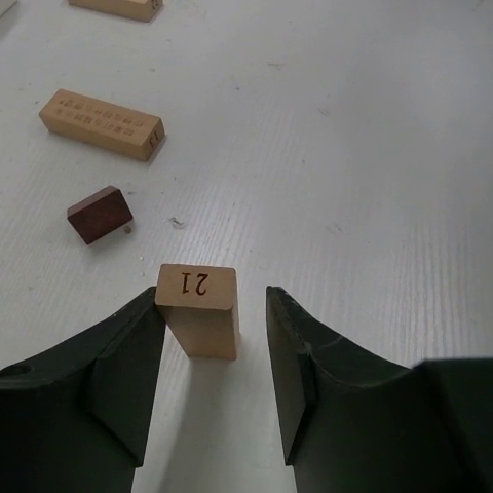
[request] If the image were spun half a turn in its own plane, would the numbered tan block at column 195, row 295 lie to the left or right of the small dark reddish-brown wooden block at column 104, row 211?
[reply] left
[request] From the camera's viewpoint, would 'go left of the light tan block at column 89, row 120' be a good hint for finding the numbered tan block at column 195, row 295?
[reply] no
